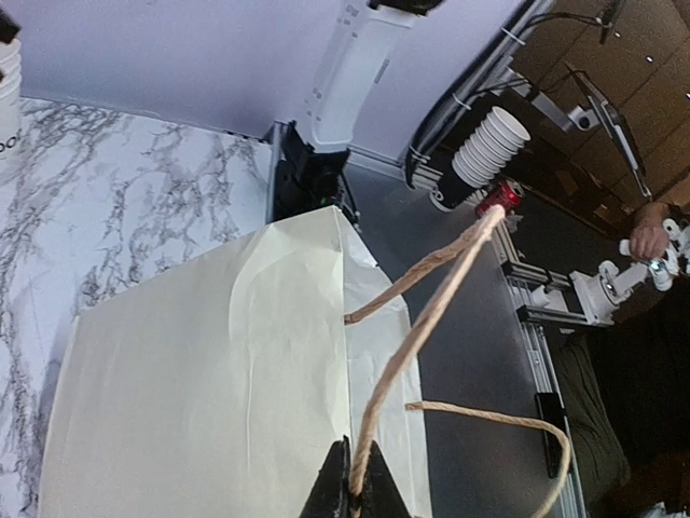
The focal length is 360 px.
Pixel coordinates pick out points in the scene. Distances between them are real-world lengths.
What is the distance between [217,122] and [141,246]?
0.341 metres

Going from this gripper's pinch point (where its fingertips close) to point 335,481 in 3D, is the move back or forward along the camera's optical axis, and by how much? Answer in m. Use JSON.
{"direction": "back", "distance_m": 0.022}

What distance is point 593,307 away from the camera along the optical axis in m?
0.775

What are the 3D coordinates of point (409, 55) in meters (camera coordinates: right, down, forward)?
(0.101, -0.369, 0.562)

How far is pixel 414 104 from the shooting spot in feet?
2.122

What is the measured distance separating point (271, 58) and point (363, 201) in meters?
0.303

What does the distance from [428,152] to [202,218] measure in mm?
477

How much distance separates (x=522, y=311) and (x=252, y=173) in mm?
562

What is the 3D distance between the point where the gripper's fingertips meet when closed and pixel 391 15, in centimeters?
33.1

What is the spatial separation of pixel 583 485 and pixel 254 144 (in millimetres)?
915

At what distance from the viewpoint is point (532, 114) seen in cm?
234.8

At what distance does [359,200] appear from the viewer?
63.4cm

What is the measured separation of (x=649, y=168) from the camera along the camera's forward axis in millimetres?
2463

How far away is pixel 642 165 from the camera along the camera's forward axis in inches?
17.48

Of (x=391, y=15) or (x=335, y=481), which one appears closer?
(x=335, y=481)

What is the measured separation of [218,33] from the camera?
0.487 m

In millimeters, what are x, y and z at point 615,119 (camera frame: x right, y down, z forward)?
(398, -222, 420)

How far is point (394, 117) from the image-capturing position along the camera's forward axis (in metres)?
0.669

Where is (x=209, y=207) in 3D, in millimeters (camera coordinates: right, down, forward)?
(-198, -82, 478)

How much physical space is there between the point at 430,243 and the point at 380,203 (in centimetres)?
11.8

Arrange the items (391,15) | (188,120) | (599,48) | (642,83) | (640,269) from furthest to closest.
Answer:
1. (642,83)
2. (599,48)
3. (640,269)
4. (188,120)
5. (391,15)

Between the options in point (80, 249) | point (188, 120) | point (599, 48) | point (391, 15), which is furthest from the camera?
point (599, 48)

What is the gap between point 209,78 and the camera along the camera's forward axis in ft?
1.808

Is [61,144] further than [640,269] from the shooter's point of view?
No

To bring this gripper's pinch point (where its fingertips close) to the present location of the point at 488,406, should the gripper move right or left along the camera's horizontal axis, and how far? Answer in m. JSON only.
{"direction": "right", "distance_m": 0.215}

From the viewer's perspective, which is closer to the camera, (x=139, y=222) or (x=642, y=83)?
(x=139, y=222)

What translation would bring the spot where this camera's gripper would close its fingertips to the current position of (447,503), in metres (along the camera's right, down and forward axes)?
(0.125, 0.257, 0.304)
